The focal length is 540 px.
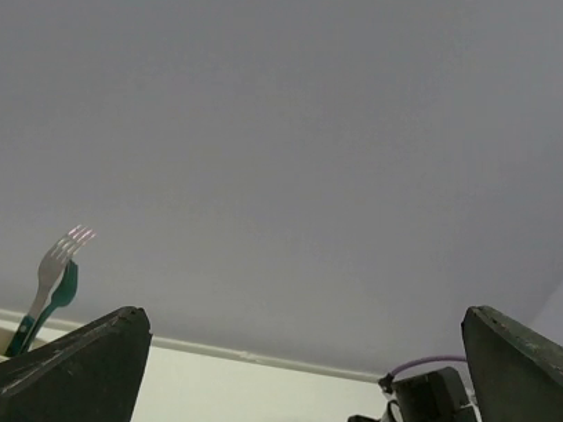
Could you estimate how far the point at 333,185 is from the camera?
0.802 metres

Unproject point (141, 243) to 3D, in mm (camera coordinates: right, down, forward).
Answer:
(-196, 47, 775)

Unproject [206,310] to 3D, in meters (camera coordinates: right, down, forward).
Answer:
(-0.117, 0.158, 0.849)

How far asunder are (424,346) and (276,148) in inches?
19.96

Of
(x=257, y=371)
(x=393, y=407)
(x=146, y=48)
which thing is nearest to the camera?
(x=393, y=407)

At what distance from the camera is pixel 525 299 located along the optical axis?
1.008 m

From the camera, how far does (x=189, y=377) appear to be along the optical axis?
76.7 cm

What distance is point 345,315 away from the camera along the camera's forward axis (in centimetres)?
91.8

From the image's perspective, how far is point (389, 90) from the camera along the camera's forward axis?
2.474 feet

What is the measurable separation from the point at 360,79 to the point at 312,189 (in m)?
0.169

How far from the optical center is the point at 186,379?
758 mm

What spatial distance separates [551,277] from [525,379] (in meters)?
1.021

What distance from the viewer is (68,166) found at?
70.6cm

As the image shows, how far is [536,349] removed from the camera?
3.95 inches

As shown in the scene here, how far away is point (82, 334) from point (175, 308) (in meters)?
0.735

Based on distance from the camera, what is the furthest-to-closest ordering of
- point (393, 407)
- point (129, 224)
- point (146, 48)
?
point (129, 224) → point (146, 48) → point (393, 407)

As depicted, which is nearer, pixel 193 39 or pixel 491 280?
pixel 193 39

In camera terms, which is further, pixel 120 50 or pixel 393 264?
pixel 393 264

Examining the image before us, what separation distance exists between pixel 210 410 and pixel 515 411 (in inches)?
26.50

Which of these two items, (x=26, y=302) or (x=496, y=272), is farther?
(x=496, y=272)

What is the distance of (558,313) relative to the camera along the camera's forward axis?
998 mm

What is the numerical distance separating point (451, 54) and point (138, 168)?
45.3 cm

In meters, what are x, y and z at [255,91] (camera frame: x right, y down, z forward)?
(-0.032, -0.152, 0.715)
